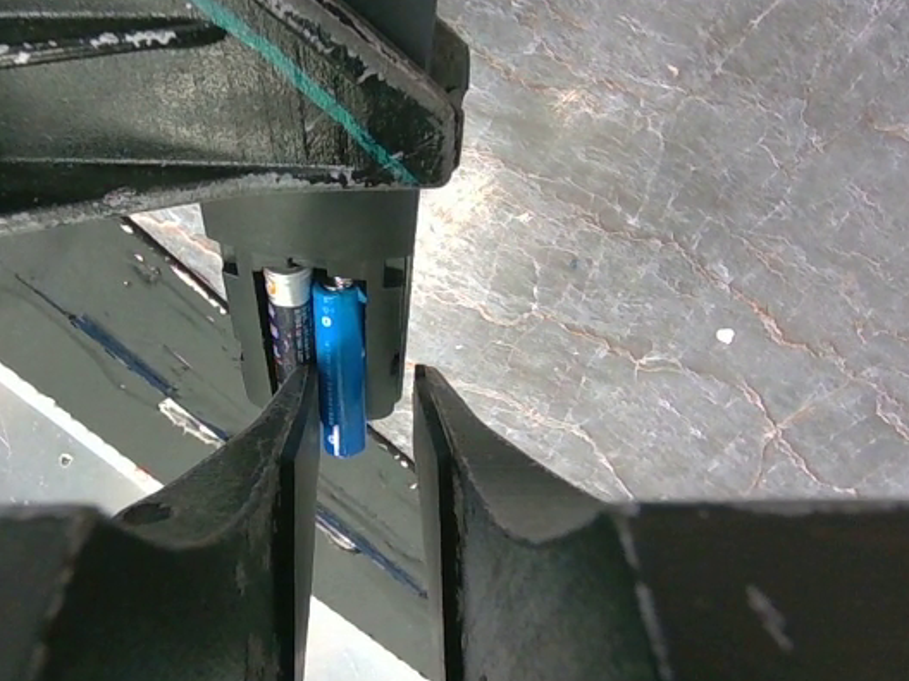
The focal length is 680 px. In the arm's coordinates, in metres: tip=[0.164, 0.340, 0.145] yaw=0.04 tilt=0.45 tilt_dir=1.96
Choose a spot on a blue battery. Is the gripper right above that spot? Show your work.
Blue battery: at (338, 301)
Where the gripper would land: (365, 377)
Offset right in the picture ≈ -0.003 m
Offset up in the picture ≈ 0.025 m
Picture right, in the arm's axes = (cos(yaw), sin(yaw)) = (cos(0.04), sin(0.04)) = (0.999, 0.040)
Picture up, in the arm's axes = (-sin(yaw), cos(yaw)) = (-0.040, 0.999)
Move = offset right × picture right + offset up × picture up = -0.003 × (0.999, 0.040) + 0.025 × (-0.040, 0.999) = (-0.004, 0.025) m
Target = tip + move = (0.164, 0.340) + (-0.004, 0.025) = (0.160, 0.365) m
Distance to move = √((-0.004)² + 0.025²) = 0.025 m
Lined up (within 0.02 m)? 0.025 ≥ 0.02, so no
